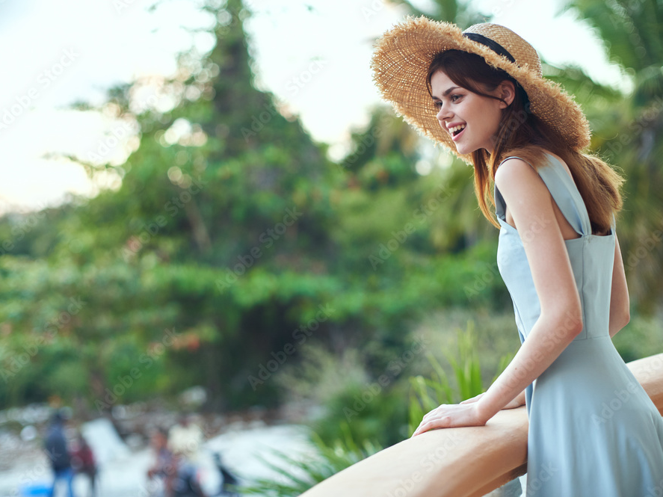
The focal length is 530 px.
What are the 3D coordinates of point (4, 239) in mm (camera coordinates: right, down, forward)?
(-6874, -188, 10969)

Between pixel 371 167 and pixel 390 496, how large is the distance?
1240cm

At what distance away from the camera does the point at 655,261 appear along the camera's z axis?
25.0 feet

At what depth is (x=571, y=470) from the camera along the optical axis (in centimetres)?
90

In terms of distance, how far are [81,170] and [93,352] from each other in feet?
10.8

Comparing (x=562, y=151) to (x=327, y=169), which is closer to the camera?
(x=562, y=151)

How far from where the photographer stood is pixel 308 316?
10.4m

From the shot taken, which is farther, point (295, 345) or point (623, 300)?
point (295, 345)

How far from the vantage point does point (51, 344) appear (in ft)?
29.0

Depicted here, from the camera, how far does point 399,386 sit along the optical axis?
758 centimetres

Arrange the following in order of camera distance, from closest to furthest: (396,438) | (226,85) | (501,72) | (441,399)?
(501,72)
(441,399)
(396,438)
(226,85)

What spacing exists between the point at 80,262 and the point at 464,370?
9.04 meters

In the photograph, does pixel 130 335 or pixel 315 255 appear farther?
pixel 315 255

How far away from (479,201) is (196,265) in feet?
31.5

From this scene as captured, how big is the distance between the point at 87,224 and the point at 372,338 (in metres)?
6.06

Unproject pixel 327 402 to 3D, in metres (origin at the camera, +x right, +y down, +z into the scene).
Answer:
(-0.06, 2.06, 7.02)

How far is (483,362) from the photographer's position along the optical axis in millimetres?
7146

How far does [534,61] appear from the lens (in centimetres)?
111

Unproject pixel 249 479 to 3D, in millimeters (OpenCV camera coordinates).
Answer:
(-430, 1207, 2741)

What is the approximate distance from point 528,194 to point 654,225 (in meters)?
7.48

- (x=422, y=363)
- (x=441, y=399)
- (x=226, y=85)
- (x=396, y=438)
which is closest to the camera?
(x=441, y=399)

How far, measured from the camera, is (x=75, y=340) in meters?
9.12

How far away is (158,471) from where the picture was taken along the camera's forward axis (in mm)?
7259
